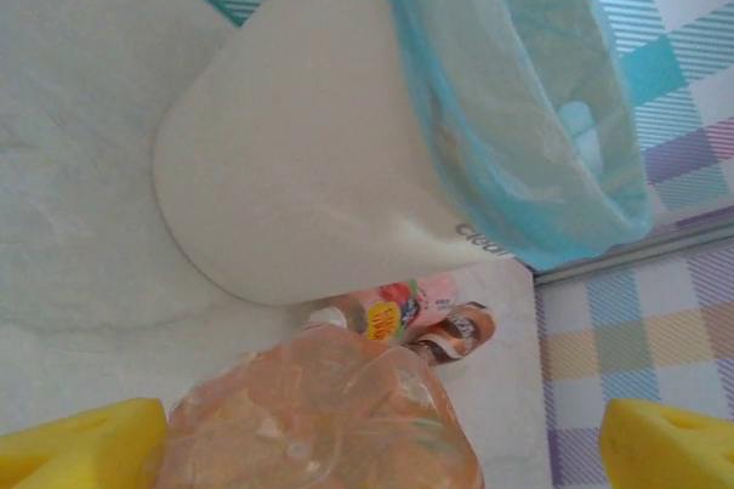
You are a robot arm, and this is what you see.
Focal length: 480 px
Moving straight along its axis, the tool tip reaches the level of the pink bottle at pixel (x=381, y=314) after 30.1 cm.
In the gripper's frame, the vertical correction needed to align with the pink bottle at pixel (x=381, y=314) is 18.0 cm down.
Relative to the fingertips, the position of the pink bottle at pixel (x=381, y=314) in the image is higher.
